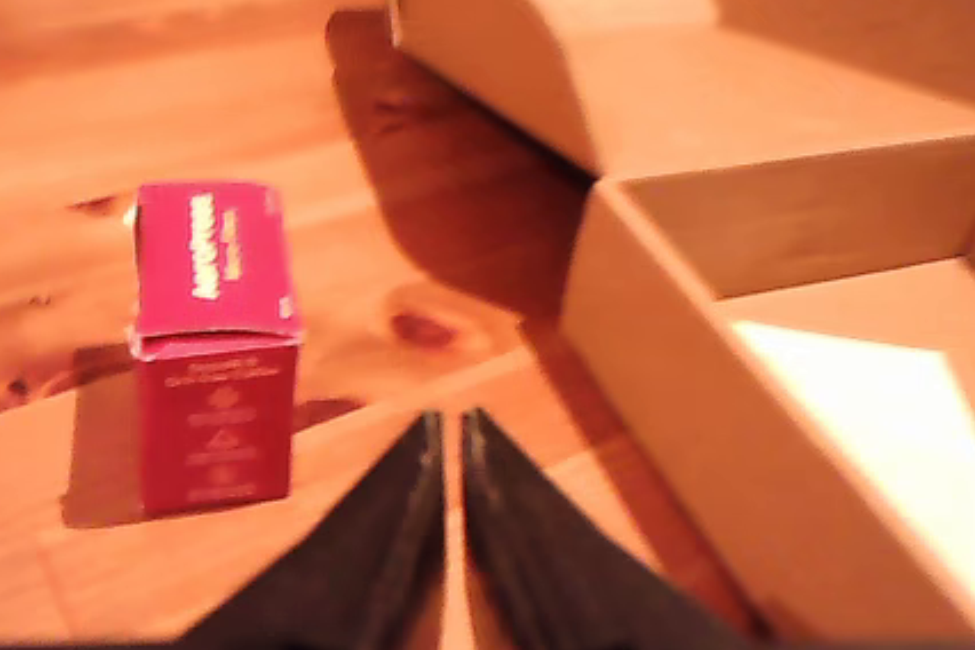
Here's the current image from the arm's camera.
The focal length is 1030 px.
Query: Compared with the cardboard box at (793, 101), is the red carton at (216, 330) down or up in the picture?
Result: down
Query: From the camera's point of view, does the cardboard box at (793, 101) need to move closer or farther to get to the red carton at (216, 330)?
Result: closer
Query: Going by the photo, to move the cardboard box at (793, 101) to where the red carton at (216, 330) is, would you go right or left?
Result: left
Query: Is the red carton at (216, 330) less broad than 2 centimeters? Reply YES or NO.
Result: NO
